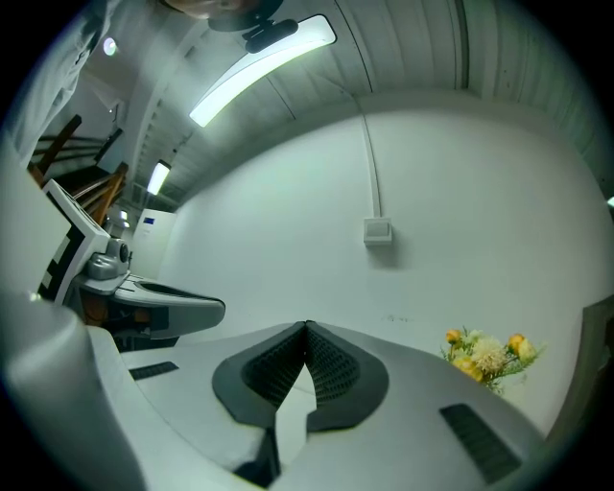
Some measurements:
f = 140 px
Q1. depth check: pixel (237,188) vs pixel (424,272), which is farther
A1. pixel (237,188)

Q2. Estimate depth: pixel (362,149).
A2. approximately 63.2 cm

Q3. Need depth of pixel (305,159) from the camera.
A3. approximately 80.1 cm

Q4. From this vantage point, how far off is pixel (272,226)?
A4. approximately 72.5 cm

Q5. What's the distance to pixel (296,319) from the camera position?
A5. approximately 50.7 cm

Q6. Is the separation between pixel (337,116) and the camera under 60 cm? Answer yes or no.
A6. no

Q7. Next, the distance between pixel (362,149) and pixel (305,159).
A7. approximately 33.6 cm

